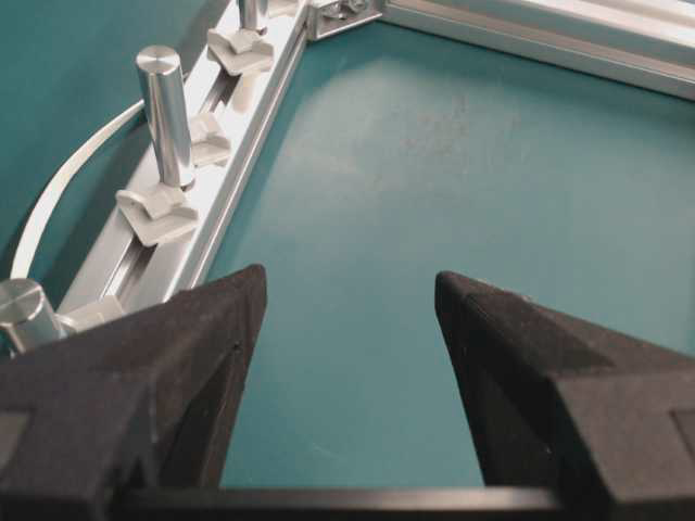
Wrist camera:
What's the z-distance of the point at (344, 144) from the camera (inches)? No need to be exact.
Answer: About 11 in
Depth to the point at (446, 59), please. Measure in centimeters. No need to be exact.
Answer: About 33 cm
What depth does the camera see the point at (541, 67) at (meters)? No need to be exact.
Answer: About 0.33 m
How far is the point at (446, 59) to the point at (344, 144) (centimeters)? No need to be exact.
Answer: About 8 cm
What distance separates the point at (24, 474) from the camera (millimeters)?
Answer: About 87 mm
